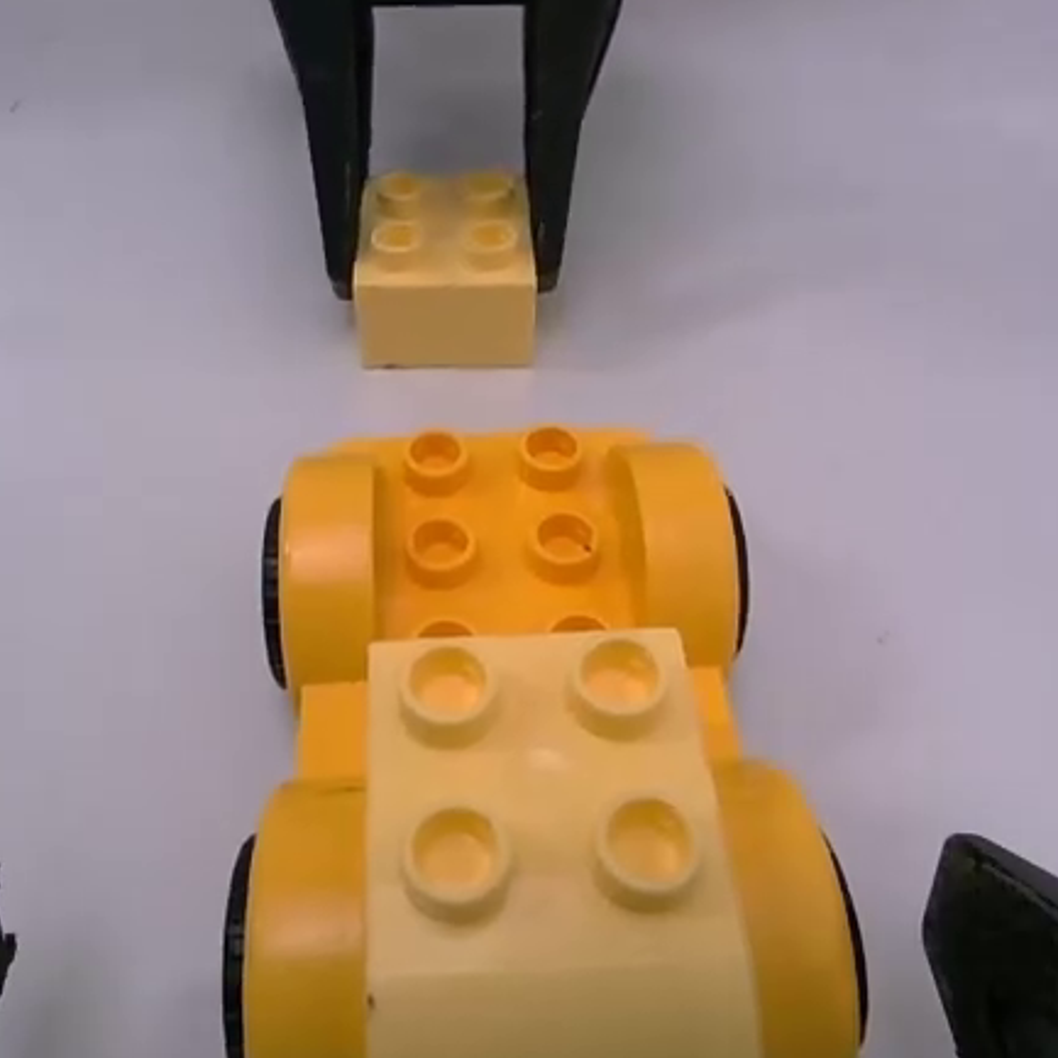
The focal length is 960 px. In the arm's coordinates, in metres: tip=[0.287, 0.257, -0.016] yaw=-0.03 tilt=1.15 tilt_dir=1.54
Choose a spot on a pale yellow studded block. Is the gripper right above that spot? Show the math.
Pale yellow studded block: at (529, 768)
Going straight down, the gripper lands at: (464, 897)
Error right in the picture ≈ 0.006 m
Error up in the picture ≈ 0.007 m
Picture right, in the arm's axes = (cos(yaw), sin(yaw)) = (cos(-0.03), sin(-0.03)) = (1.000, -0.030)
Picture up, in the arm's axes = (-sin(yaw), cos(yaw)) = (0.030, 1.000)
Move = error right × picture right + error up × picture up = 0.006 × (1.000, -0.030) + 0.007 × (0.030, 1.000) = (0.006, 0.007) m
New position = tip + move = (0.287, 0.257) + (0.006, 0.007) = (0.293, 0.264) m
Distance to move = √(0.006² + 0.007²) = 0.009 m
Lined up (within 0.02 m)? 0.009 < 0.02, so yes
